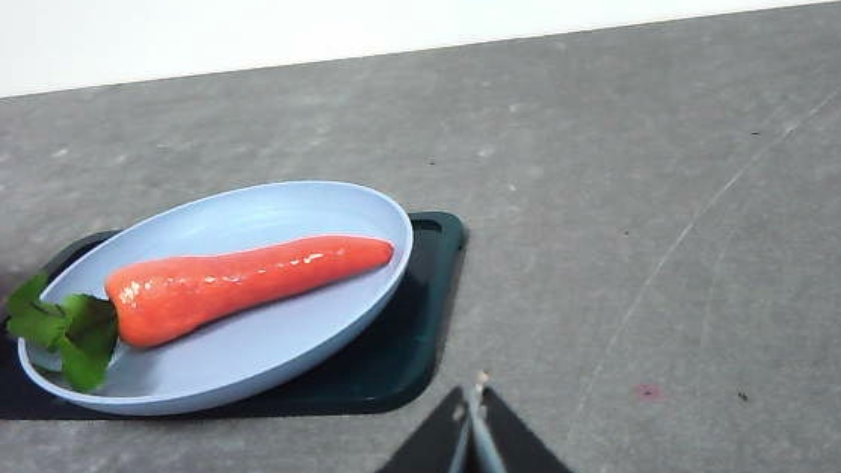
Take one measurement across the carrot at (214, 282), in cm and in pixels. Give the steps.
Physical span ≈ 12.1 cm
Opposite edges: (117, 313), (359, 237)
Span in the image = sqrt((359 - 117)^2 + (313 - 237)^2) = 254 px
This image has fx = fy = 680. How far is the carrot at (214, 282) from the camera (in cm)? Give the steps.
Distance from the camera = focal length * physical span / span in the image = 680 * 12.1 / 254 = 32.4 cm
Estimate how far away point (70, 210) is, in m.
0.523
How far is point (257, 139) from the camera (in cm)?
59.0
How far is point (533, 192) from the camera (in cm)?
44.2
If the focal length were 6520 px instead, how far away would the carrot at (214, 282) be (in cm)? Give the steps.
Distance from the camera = focal length * physical span / span in the image = 6520 * 12.1 / 254 = 310.6 cm
